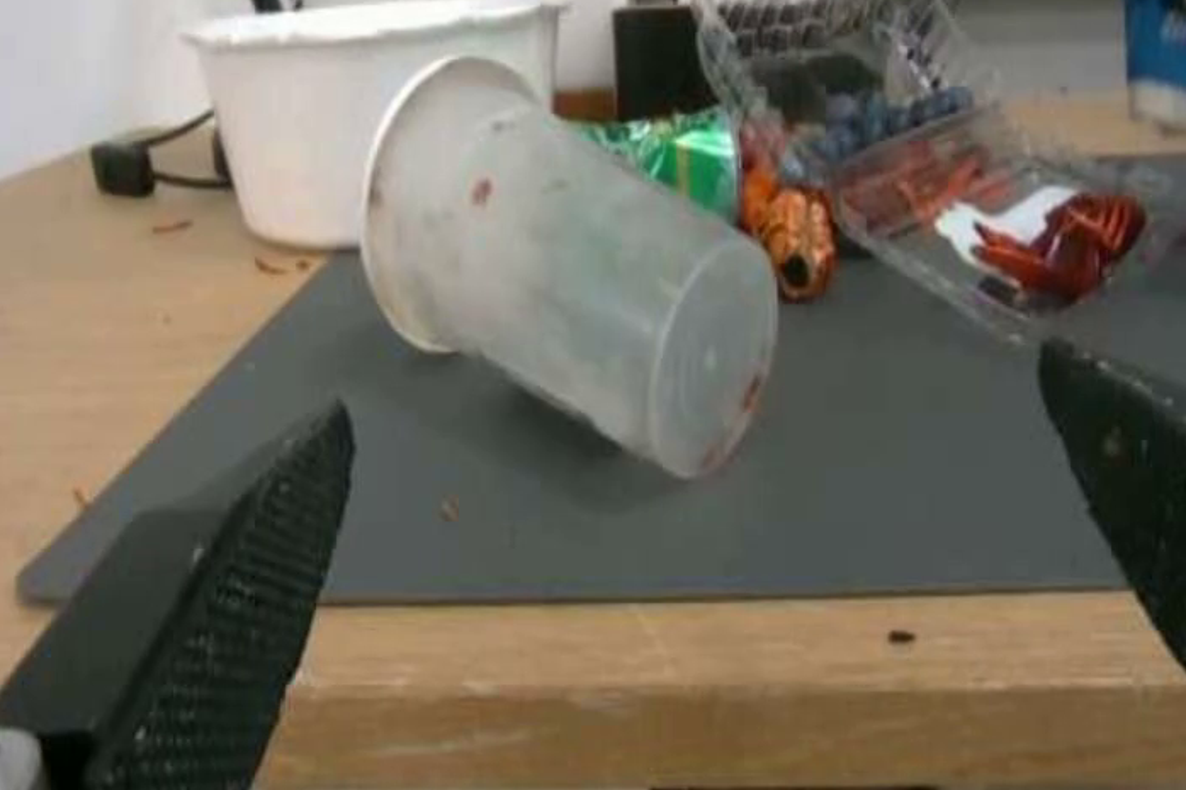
### which is nearer, the green snack wrapper at (x=687, y=150) or the translucent plastic cup at (x=522, y=252)
(1) the translucent plastic cup
(2) the green snack wrapper
1

### I'm curious how long the translucent plastic cup at (x=522, y=252) is.
(1) 26.4 centimeters
(2) 15.1 centimeters
2

